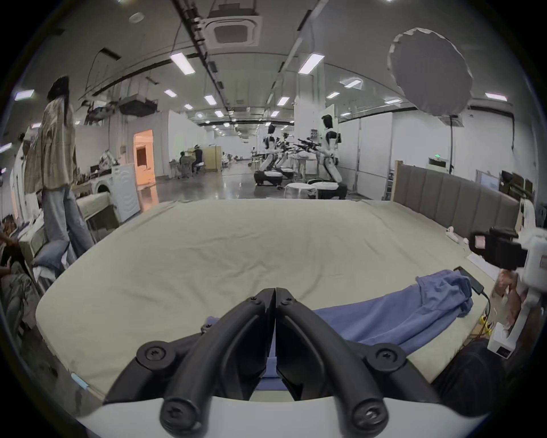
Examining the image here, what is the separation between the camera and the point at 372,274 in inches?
15.08

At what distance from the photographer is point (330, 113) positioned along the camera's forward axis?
312.2 cm

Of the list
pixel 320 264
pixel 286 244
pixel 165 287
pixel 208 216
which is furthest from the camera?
pixel 208 216

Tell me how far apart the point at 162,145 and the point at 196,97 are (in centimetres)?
325.0

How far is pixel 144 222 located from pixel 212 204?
1.469 ft

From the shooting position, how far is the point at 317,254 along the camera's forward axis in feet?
1.584

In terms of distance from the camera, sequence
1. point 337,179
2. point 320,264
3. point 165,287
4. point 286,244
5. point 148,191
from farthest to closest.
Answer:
point 148,191, point 337,179, point 286,244, point 320,264, point 165,287

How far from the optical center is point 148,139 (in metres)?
5.251

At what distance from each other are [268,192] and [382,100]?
29.254 feet

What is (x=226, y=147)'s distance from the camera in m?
7.418

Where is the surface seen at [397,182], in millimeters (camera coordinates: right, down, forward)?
(1101, -335, 1138)

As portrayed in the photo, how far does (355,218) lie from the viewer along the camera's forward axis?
80.1 centimetres

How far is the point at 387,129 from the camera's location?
213.5 centimetres

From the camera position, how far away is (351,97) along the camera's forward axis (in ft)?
22.717

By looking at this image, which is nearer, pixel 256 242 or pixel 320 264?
pixel 320 264

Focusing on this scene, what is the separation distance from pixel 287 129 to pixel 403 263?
8.763 metres

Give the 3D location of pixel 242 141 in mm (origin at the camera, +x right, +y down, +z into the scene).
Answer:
(-1552, -3940, 7460)

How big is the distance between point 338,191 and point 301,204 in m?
1.893

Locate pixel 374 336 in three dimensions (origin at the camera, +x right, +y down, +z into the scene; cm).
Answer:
(18.3, 21.2, 20.5)

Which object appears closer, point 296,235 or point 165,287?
point 165,287

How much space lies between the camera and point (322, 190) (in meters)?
2.601

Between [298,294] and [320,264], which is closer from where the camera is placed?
[298,294]

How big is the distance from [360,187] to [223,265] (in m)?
3.645
